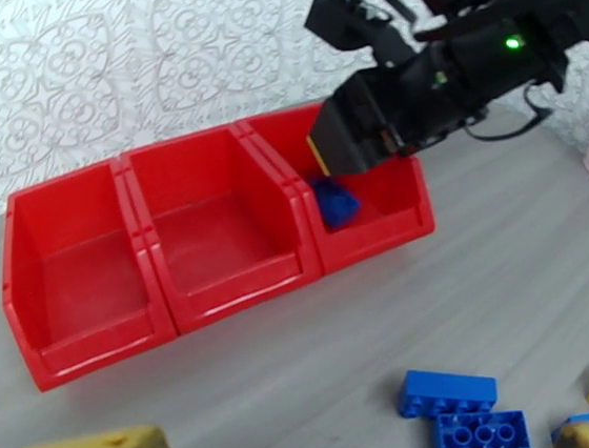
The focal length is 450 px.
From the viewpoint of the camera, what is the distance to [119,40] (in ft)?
1.50

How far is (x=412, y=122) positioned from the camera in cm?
28.9

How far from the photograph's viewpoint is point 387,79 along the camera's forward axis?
28.8 cm

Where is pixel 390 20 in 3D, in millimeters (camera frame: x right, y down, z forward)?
(67, -153, 297)

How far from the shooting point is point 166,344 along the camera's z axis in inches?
12.73

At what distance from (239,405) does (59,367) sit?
13.5 centimetres

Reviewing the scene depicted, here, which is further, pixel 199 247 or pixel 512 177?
pixel 512 177

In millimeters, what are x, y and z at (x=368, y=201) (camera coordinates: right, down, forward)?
(77, -24, 454)

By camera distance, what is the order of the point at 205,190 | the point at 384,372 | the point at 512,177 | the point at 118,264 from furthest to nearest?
1. the point at 512,177
2. the point at 205,190
3. the point at 118,264
4. the point at 384,372

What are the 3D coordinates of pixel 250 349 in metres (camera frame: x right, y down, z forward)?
(-0.034, 0.094, 0.322)

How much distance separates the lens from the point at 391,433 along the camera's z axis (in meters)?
0.27

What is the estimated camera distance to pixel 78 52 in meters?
0.43

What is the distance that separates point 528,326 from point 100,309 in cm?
37.0

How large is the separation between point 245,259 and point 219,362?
0.350ft

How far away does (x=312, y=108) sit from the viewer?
1.490 ft

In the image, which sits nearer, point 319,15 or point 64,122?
point 319,15

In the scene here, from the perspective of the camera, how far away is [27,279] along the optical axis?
0.31 meters

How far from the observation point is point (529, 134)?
61.2 centimetres

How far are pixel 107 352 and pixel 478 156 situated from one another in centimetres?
49.6

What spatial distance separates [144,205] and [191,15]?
30.0 centimetres

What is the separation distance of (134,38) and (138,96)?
77 mm

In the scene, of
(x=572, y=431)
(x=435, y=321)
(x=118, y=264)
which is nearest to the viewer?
(x=572, y=431)

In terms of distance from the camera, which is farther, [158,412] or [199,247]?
[199,247]
